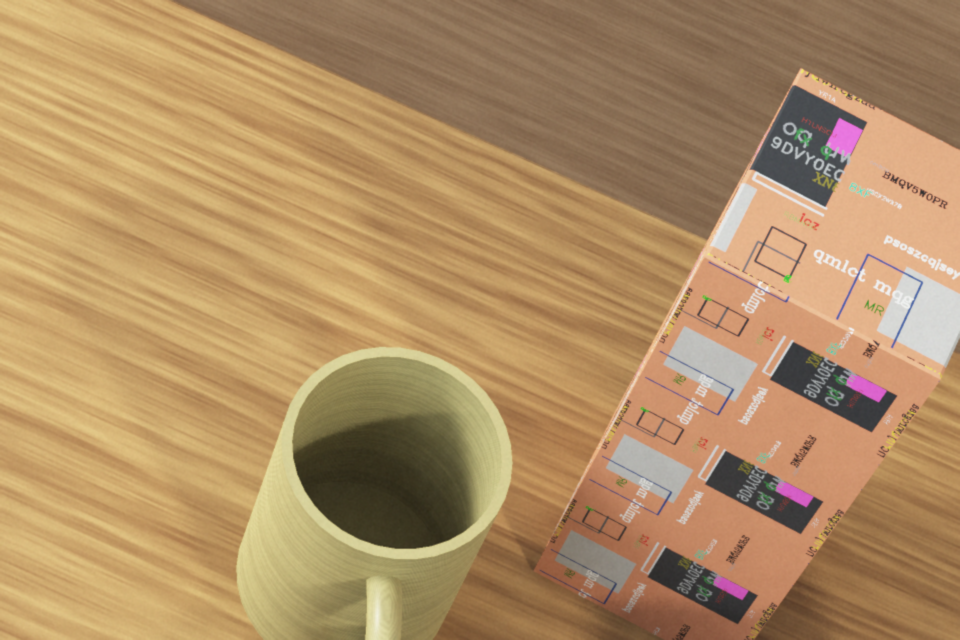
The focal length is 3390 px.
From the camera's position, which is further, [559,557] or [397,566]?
[559,557]

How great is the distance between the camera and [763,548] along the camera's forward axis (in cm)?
96.4

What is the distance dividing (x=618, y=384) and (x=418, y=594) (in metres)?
0.142

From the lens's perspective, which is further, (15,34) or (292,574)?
(15,34)

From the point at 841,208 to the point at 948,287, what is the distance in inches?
1.34

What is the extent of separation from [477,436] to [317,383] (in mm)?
51

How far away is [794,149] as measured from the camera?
0.882 m

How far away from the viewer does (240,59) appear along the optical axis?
1.100 metres

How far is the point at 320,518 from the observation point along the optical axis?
93.1cm

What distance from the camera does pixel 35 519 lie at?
1010 mm

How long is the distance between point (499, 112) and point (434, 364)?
3.296 feet

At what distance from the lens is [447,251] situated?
42.60 inches

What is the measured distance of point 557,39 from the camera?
1988 millimetres

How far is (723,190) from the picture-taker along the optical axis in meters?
1.963

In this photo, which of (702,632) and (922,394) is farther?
(702,632)

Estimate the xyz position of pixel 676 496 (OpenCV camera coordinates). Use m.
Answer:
(0.056, 0.050, 0.962)

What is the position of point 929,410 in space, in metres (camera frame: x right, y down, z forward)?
(0.145, 0.029, 1.091)

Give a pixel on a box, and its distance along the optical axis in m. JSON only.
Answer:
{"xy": [773, 374], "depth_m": 0.891}
